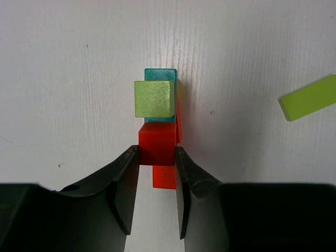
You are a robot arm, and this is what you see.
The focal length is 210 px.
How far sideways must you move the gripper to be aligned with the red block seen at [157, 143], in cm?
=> 0.1 cm to the right
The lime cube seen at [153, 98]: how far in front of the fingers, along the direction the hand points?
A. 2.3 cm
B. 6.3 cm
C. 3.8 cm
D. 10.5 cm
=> A.
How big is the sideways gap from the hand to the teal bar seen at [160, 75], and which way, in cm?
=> 0.2 cm to the right
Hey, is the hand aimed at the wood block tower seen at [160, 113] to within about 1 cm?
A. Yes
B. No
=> B.
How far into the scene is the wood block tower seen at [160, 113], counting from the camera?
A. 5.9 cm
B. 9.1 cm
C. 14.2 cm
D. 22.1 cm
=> C.
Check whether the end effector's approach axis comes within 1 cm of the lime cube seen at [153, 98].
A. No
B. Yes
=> A.
